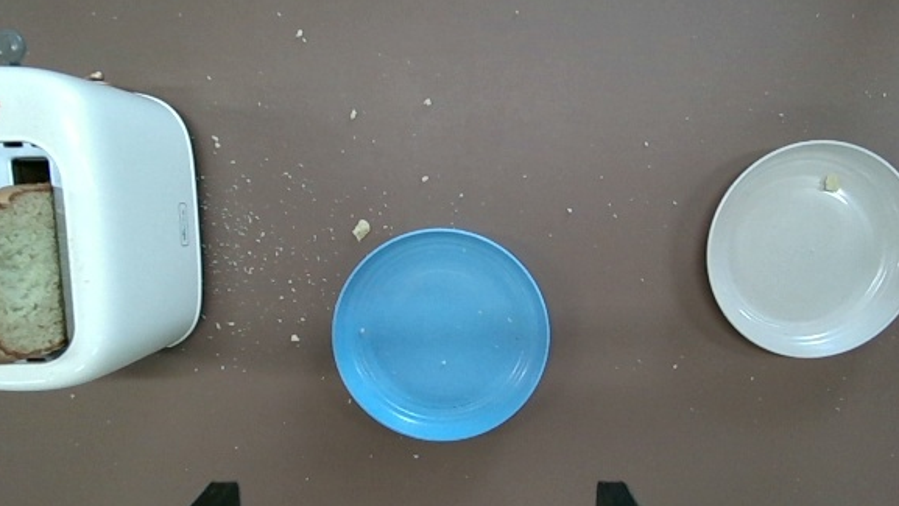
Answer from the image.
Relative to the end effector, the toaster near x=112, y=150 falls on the left.
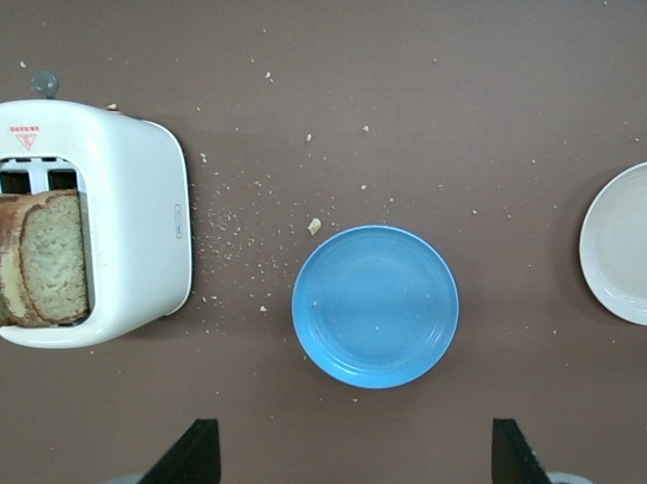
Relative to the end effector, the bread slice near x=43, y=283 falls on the left.
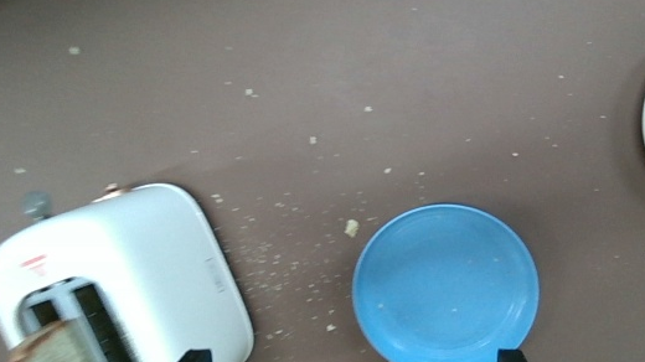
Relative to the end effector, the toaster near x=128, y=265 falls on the left.
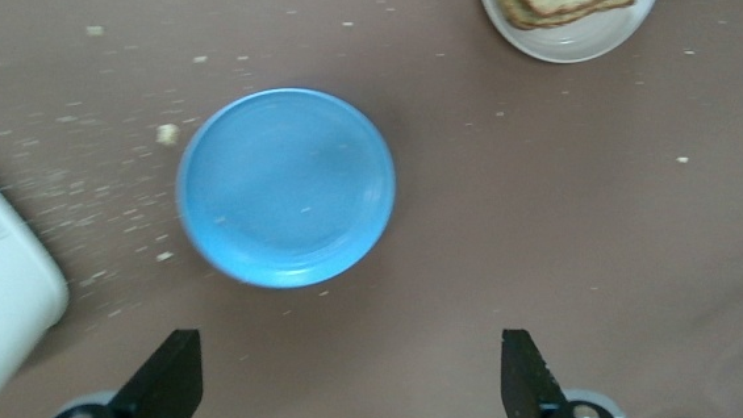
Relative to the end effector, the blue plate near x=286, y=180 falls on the left.
